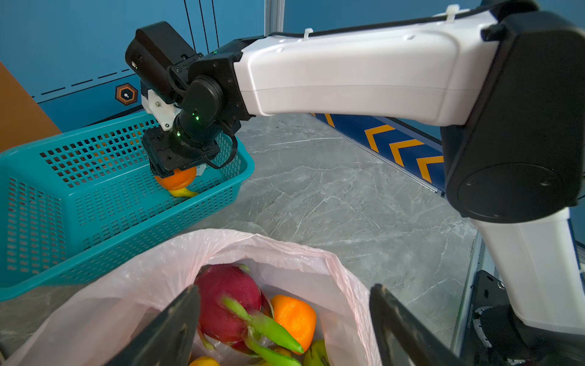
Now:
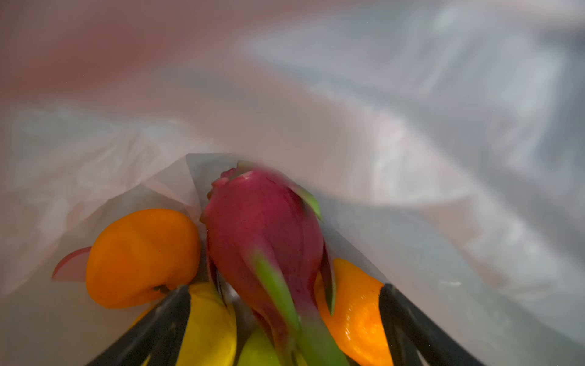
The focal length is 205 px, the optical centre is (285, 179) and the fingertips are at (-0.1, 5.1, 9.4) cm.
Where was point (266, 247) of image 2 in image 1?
[227, 293]
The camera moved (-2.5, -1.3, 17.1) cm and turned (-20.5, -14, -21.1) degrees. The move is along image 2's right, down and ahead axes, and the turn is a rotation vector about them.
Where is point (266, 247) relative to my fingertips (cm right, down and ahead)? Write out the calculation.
Match in image 1: (227, 293)
Lens distortion: small, but non-square pixels can throw off triangulation
Depth ≈ 12.3 cm
Right of the camera ≈ -1.1 cm
Down from the camera ≈ 3.8 cm
Offset = (right, down, depth) − fingertips = (-1.1, 3.8, 12.3) − (-0.1, 5.1, 9.4) = (-1.0, -1.3, 2.9) cm
Between the fingers? no
